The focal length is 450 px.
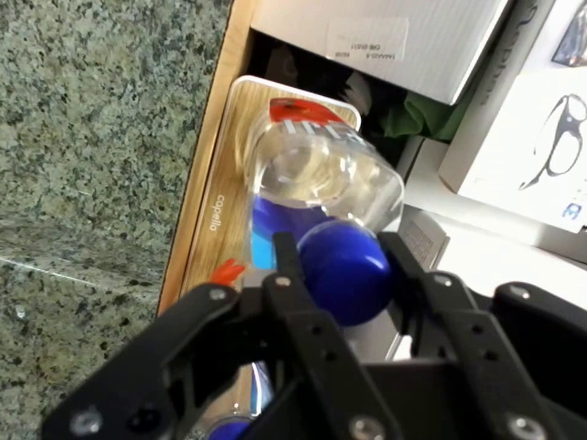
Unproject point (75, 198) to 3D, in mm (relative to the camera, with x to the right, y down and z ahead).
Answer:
(-250, -25, 497)

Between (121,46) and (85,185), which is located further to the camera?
(85,185)

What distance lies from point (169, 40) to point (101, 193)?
7.28 inches

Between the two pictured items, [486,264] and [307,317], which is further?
[486,264]

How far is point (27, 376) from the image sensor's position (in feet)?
1.415

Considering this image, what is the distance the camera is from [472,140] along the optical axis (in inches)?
11.49

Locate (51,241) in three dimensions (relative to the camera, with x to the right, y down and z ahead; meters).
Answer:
(-0.254, 0.022, 0.453)

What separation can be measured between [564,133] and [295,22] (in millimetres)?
179

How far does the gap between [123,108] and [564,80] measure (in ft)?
1.293

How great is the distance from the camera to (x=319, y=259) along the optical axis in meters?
0.147

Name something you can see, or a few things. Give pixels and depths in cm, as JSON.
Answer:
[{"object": "block", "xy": [230, 184], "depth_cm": 32.8}]

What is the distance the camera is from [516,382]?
0.272 feet

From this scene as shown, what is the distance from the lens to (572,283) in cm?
31.1

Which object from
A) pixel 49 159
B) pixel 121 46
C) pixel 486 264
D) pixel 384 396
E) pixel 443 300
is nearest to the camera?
pixel 384 396

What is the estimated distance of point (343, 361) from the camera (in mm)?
88

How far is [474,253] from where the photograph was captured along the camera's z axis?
0.295 meters

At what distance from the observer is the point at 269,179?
20.6cm

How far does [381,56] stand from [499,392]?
9.78 inches
